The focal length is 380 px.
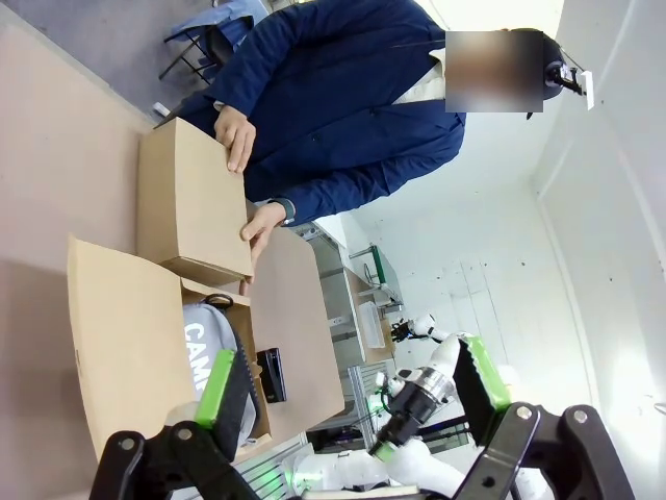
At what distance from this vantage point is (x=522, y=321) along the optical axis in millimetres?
3301

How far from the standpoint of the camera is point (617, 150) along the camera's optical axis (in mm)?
2055

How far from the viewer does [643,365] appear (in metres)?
2.085

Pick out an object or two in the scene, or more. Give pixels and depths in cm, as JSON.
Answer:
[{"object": "black stapler", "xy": [273, 373], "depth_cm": 77.1}]

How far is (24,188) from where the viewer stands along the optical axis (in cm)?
33.1

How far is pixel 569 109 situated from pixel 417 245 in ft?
6.578

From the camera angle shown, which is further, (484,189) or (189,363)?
(484,189)

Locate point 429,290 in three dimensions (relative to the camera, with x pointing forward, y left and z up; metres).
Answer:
(3.656, -0.954, -0.341)

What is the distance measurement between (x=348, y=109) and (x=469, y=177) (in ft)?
9.718

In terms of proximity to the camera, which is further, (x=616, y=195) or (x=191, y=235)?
(x=616, y=195)

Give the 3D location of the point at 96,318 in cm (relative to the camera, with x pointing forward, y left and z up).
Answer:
(28.9, 21.2, -5.6)

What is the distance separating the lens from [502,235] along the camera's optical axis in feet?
11.835

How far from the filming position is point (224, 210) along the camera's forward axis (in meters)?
0.620

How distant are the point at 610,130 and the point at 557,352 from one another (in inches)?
82.62

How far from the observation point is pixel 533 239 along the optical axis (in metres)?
3.509

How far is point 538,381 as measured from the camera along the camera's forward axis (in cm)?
307.8

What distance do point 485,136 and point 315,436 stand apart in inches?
105.99
